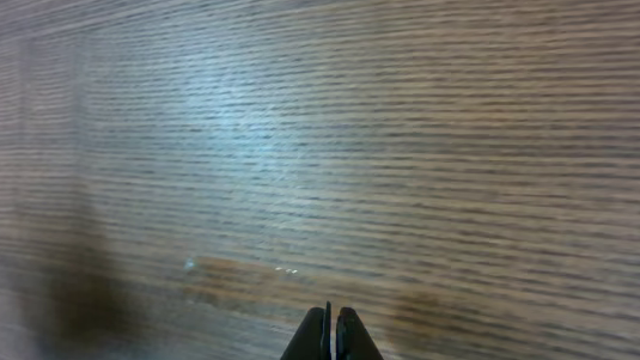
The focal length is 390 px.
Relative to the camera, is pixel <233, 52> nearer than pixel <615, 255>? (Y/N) N
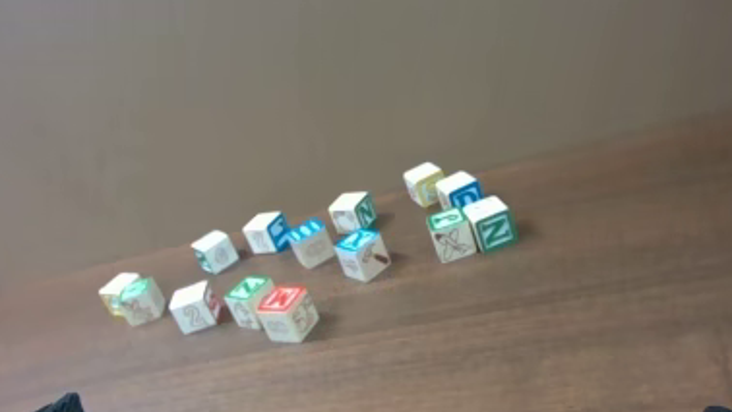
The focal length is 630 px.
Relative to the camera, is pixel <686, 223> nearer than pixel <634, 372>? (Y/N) N
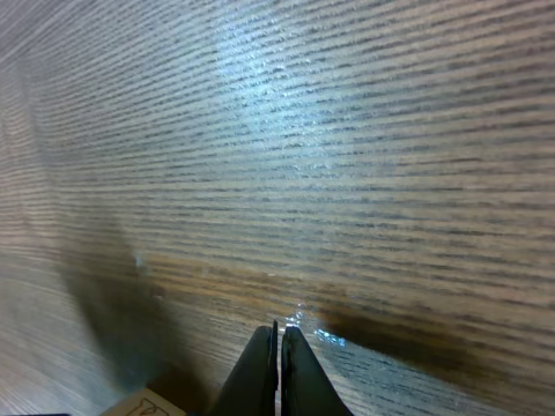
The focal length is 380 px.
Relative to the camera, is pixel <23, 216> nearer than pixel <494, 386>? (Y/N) N
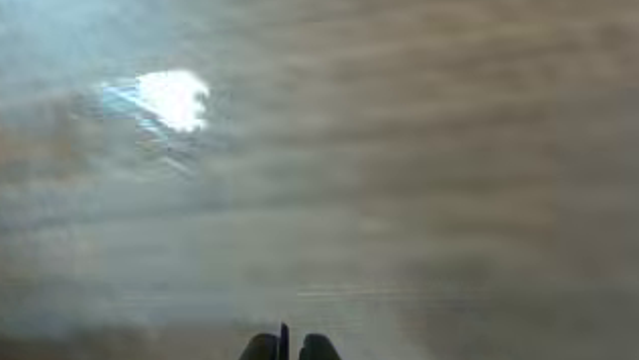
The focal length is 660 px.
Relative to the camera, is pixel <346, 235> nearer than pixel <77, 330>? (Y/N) Y
